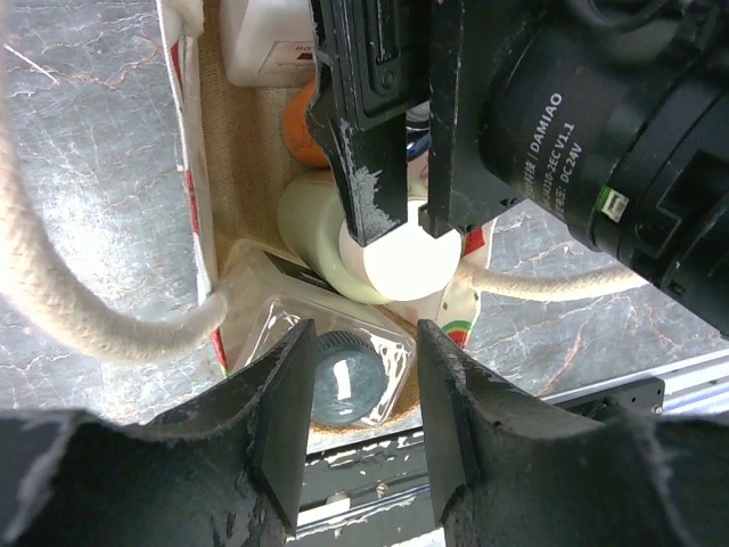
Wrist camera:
Could you estimate how far the spot at (396,341) is from the camera (m)? Leave out the unit.

0.20

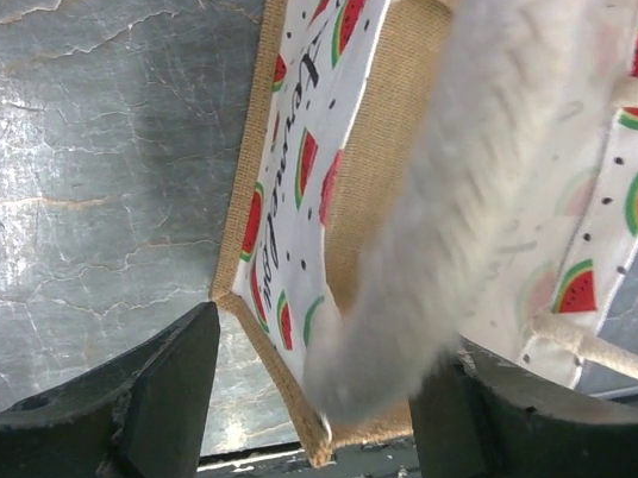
Could you estimate how far the spot at (613,74) is from the camera (m)? Leave out the unit.

0.21

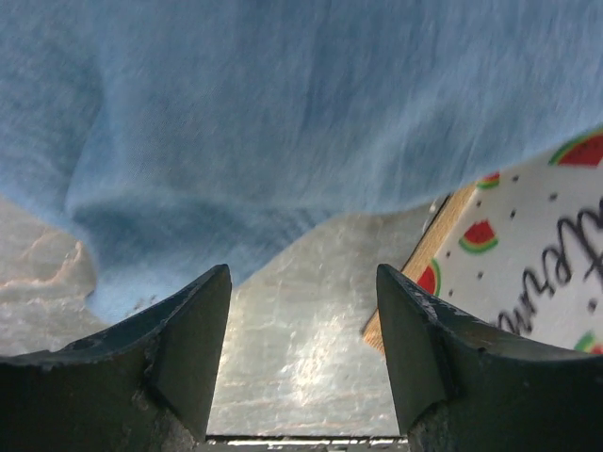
Could you estimate how far the spot at (138,75) is from the camera (m)? Leave out the unit.

0.11

